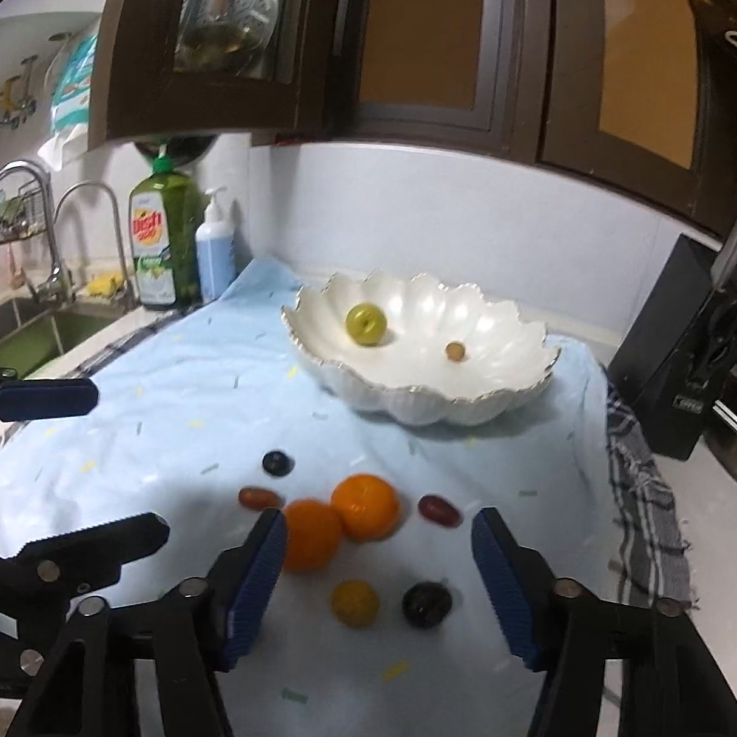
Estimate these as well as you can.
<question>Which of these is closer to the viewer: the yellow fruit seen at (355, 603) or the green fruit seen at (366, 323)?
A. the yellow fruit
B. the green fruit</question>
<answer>A</answer>
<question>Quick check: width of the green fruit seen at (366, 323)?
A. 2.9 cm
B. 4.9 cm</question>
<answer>B</answer>
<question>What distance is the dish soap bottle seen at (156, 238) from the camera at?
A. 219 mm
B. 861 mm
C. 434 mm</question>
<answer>C</answer>
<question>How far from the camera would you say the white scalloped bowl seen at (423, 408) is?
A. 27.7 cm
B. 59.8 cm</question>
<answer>A</answer>
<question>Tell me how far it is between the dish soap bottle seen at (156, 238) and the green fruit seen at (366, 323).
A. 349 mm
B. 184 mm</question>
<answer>A</answer>
